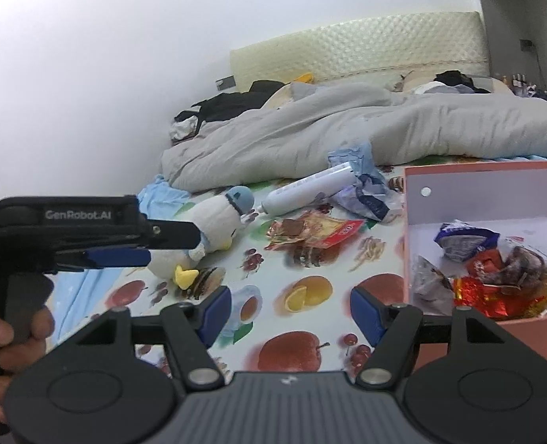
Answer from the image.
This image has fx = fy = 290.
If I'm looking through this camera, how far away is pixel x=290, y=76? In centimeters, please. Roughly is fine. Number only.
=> 187
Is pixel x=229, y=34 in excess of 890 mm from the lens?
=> yes
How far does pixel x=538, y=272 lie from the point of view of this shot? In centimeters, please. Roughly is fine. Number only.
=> 24
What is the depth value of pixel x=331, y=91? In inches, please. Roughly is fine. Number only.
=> 36
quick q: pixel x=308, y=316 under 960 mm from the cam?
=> yes
